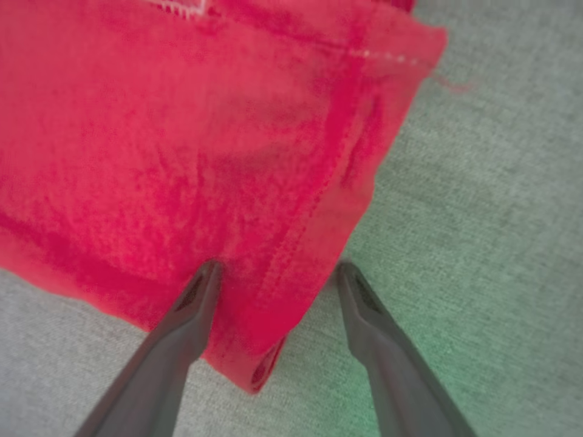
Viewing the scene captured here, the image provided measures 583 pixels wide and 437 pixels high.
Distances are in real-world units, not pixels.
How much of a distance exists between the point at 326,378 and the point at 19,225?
0.129m

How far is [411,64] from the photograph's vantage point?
88mm

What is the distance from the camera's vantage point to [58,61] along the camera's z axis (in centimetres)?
9.9

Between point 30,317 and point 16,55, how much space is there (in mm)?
100

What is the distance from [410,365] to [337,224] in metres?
0.044

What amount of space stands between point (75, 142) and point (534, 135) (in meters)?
0.145

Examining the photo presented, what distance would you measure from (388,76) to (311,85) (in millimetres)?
21

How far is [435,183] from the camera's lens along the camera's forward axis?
0.093 metres

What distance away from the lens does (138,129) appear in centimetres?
9.8

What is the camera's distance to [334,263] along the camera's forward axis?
0.097 m

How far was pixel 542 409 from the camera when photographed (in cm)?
9.3

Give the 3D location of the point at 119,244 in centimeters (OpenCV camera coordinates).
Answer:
(-6.2, 0.9, 10.4)

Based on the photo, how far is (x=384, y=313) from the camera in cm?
8.1

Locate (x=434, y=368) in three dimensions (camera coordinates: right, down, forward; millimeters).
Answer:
(46, 48, 95)

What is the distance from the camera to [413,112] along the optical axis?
0.303 feet

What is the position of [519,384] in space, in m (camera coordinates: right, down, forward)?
(0.073, 0.053, 0.093)

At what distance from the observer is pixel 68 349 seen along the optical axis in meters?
0.112

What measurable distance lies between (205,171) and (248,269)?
3.5 centimetres
